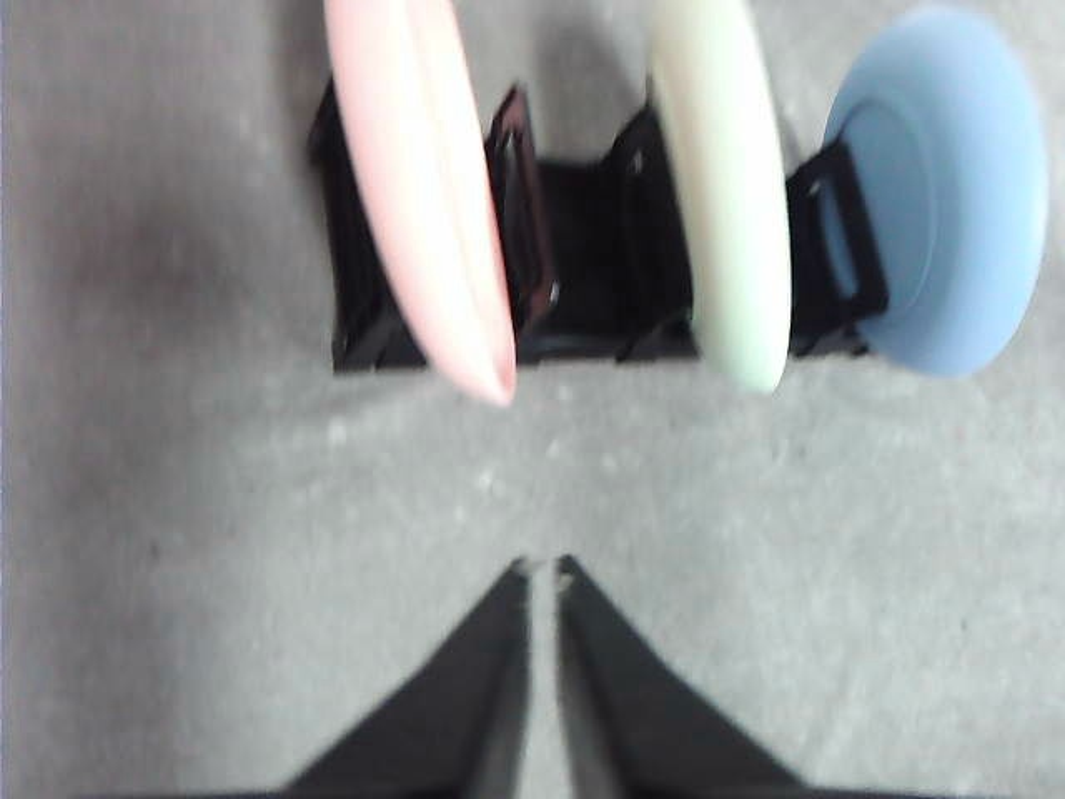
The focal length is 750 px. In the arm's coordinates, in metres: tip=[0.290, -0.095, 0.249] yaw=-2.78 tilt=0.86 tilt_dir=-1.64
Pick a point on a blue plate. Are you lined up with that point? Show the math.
Blue plate: at (951, 185)
Going straight down, the gripper lands at: (310, 668)
Offset right in the picture ~ 0.258 m
Offset up in the picture ~ 0.221 m
Picture right, in the arm's axes = (cos(yaw), sin(yaw)) = (cos(-2.78), sin(-2.78)) = (-0.935, -0.354)
Picture up, in the arm's axes = (-sin(yaw), cos(yaw)) = (0.354, -0.935)
Move = offset right * picture right + offset up * picture up = 0.258 * (-0.935, -0.354) + 0.221 * (0.354, -0.935) = (-0.163, -0.298) m
New position = tip + move = (0.290, -0.095) + (-0.163, -0.298) = (0.127, -0.393) m
Distance to move = sqrt((-0.163)**2 + (-0.298)**2) = 0.340 m
Lined up (within 0.02 m)? 0.340 >= 0.02, so no
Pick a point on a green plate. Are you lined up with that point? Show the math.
Green plate: at (719, 185)
Going straight down, the gripper lands at: (310, 668)
Offset right in the picture ~ 0.107 m
Offset up in the picture ~ 0.166 m
Picture right, in the arm's axes = (cos(yaw), sin(yaw)) = (cos(-2.78), sin(-2.78)) = (-0.935, -0.354)
Picture up, in the arm's axes = (-sin(yaw), cos(yaw)) = (0.354, -0.935)
Move = offset right * picture right + offset up * picture up = 0.107 * (-0.935, -0.354) + 0.166 * (0.354, -0.935) = (-0.041, -0.193) m
New position = tip + move = (0.290, -0.095) + (-0.041, -0.193) = (0.249, -0.288) m
Distance to move = sqrt((-0.041)**2 + (-0.193)**2) = 0.197 m
Lined up (within 0.02 m)? 0.197 >= 0.02, so no
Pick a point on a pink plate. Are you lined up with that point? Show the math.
Pink plate: at (420, 185)
Going straight down, the gripper lands at: (310, 668)
Offset right in the picture ~ -0.012 m (as if seen from straight overhead; perspective puts the point's pixel right of the landing spot)
Offset up in the picture ~ 0.118 m
Picture right, in the arm's axes = (cos(yaw), sin(yaw)) = (cos(-2.78), sin(-2.78)) = (-0.935, -0.354)
Picture up, in the arm's axes = (-sin(yaw), cos(yaw)) = (0.354, -0.935)
Move = offset right * picture right + offset up * picture up = -0.012 * (-0.935, -0.354) + 0.118 * (0.354, -0.935) = (0.053, -0.106) m
New position = tip + move = (0.290, -0.095) + (0.053, -0.106) = (0.343, -0.201) m
Distance to move = sqrt(0.053**2 + (-0.106)**2) = 0.119 m
Lined up (within 0.02 m)? 0.119 >= 0.02, so no
